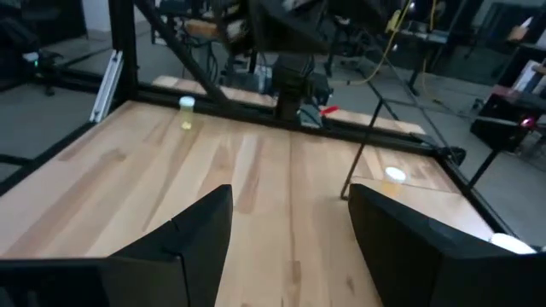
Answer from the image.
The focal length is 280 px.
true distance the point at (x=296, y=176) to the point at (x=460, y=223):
0.259 m
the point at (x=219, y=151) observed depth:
0.522 m
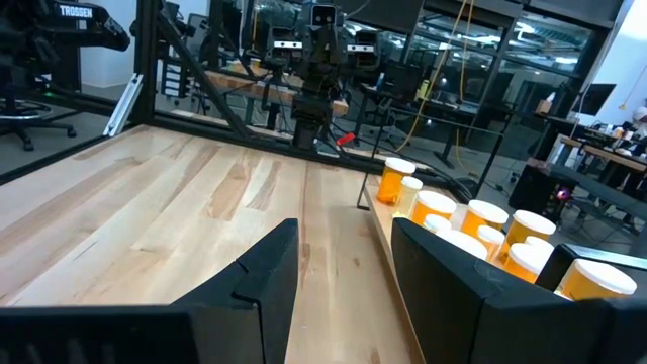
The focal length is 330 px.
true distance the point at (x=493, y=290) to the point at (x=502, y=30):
4.277 m
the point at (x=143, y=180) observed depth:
0.433 m
